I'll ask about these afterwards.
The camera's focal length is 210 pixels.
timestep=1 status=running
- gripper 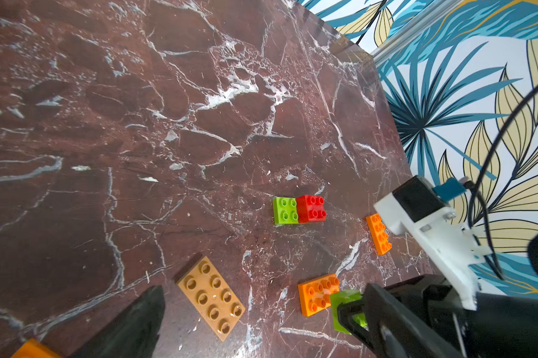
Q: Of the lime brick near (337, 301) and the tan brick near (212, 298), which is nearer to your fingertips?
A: The tan brick
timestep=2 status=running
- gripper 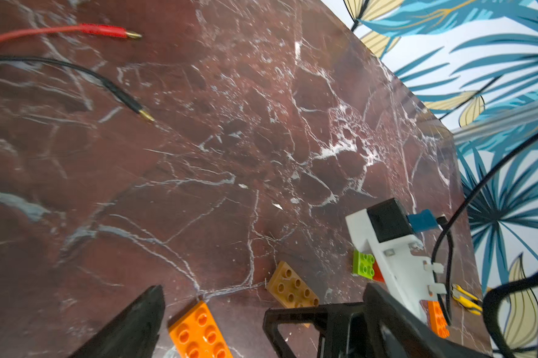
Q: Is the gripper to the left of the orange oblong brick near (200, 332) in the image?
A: No
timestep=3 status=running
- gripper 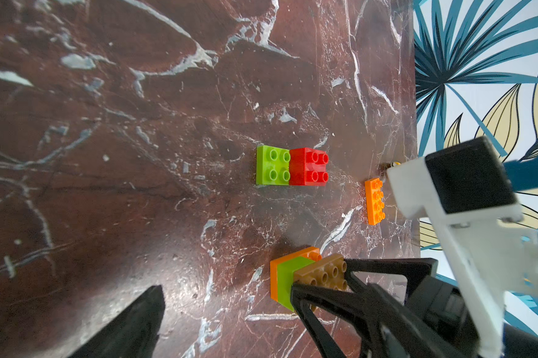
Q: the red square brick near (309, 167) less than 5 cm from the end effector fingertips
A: No
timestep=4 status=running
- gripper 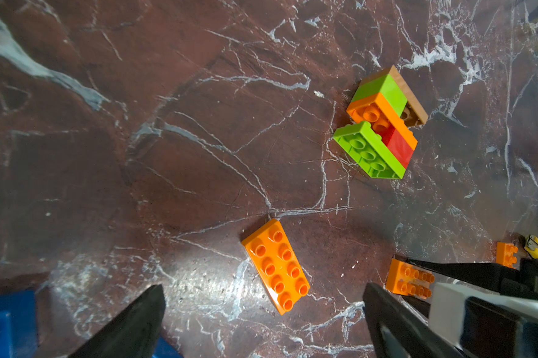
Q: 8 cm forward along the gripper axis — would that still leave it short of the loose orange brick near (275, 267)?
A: No
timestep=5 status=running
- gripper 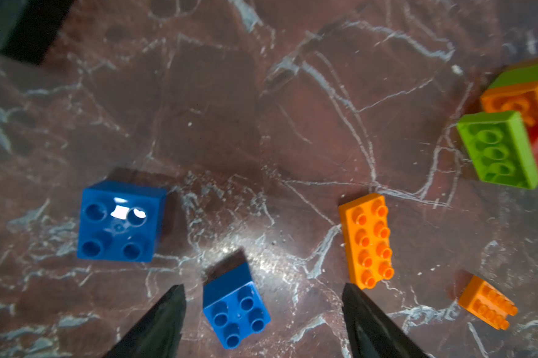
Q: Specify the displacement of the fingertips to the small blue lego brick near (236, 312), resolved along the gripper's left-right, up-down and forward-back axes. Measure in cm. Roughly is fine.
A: Left 2 cm, down 3 cm, forward 1 cm
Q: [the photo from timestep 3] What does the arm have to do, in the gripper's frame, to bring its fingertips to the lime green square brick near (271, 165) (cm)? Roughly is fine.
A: Right 1 cm, up 1 cm, forward 10 cm
